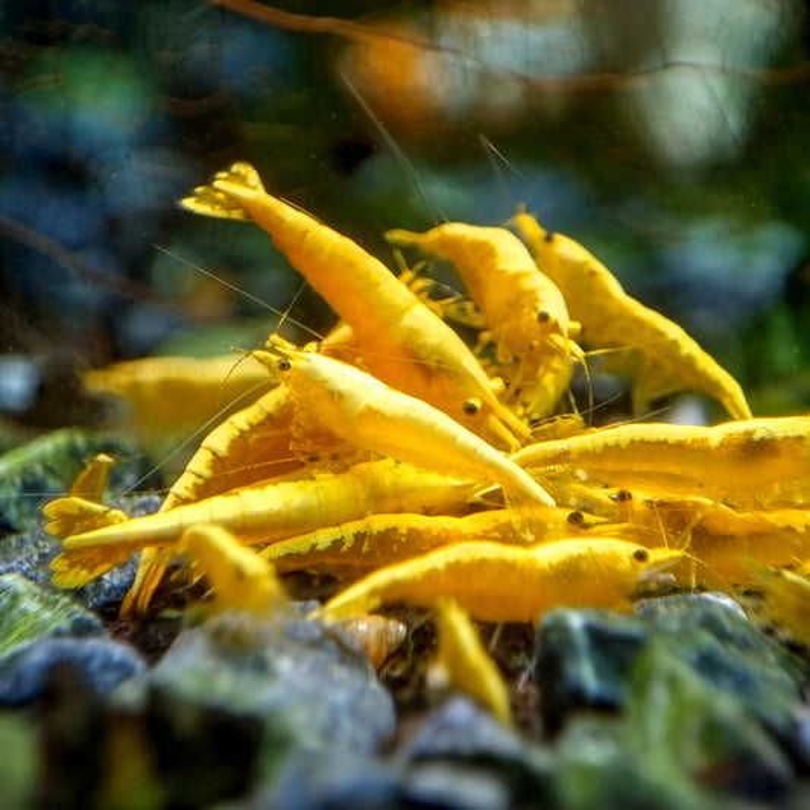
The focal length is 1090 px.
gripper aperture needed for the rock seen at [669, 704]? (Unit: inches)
0.4

